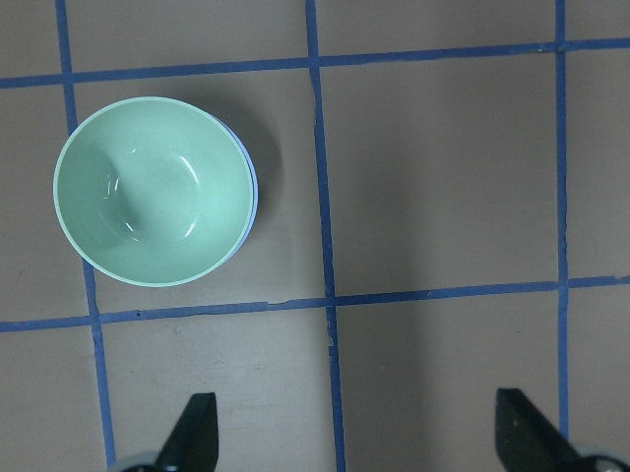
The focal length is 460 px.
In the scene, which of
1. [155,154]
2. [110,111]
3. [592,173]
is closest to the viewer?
[110,111]

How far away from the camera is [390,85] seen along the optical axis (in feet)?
1.476

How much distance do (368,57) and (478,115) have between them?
12.4 centimetres

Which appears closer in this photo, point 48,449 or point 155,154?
point 155,154

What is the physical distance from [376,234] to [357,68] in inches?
6.50

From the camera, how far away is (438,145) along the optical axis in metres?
0.456

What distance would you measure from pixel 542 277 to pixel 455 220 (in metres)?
0.110

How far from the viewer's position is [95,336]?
0.467m

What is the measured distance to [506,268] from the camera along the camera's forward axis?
0.468 m

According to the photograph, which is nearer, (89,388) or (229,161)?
(229,161)

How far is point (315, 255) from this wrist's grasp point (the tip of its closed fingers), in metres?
0.307

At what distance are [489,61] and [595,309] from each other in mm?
277

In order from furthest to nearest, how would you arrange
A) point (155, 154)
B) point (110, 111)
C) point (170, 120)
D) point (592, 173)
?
point (592, 173), point (155, 154), point (170, 120), point (110, 111)

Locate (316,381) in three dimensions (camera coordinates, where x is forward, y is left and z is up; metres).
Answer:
(0.476, 0.001, -0.149)

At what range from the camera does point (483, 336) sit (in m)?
0.474

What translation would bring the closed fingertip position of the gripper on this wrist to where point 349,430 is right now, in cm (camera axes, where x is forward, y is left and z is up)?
(32.1, -2.2, -14.6)

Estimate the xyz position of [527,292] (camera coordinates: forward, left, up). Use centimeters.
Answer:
(47.1, -21.6, -5.6)

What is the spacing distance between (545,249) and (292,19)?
34.2cm

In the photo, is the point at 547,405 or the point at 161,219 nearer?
the point at 161,219

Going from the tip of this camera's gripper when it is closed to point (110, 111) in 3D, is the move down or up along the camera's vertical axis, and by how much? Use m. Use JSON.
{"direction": "up", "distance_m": 0.156}

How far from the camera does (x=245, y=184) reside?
395mm

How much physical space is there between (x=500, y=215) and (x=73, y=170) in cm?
39.5

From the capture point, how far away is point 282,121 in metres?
0.452

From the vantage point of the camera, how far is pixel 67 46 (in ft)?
1.447

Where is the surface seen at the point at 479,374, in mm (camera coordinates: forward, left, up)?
(478, -170, -143)

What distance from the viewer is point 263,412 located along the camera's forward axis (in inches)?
18.81

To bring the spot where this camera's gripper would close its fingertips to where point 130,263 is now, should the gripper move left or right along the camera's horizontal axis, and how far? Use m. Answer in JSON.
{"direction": "left", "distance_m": 0.172}
